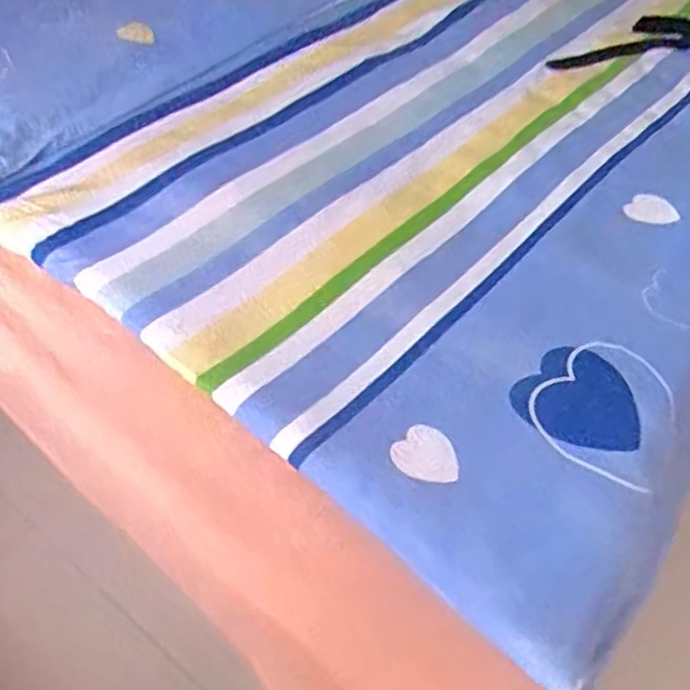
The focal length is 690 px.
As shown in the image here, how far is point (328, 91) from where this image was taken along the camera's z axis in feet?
4.301

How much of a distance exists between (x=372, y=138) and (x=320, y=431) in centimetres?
60.8

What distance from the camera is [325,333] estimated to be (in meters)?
0.889

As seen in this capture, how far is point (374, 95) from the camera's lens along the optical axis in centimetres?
129.8

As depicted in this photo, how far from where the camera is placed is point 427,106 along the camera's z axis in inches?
50.32

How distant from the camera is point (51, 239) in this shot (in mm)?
951

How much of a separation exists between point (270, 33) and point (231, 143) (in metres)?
0.407

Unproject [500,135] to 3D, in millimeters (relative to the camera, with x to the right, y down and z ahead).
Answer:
(267, -364, 1236)

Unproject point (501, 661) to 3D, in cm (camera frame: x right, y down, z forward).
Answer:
(16.2, 32.9, 72.9)

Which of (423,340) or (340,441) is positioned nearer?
(340,441)

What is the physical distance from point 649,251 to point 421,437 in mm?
515

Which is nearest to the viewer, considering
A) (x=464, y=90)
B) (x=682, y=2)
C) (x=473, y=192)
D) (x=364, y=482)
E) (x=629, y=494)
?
(x=364, y=482)

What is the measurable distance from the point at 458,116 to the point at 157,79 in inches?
21.45

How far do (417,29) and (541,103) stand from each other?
0.350m

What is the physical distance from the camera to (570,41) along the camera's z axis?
4.963 feet

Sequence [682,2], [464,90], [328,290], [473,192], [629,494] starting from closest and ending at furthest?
[629,494]
[328,290]
[473,192]
[464,90]
[682,2]

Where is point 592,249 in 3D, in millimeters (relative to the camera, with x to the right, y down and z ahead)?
(360, -139, 1050)

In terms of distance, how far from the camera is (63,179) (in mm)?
1065

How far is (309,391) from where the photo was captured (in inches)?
31.84

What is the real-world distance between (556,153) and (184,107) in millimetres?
662

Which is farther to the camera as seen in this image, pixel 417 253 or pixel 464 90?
pixel 464 90

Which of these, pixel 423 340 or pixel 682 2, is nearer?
pixel 423 340

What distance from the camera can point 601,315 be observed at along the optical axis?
0.957 m
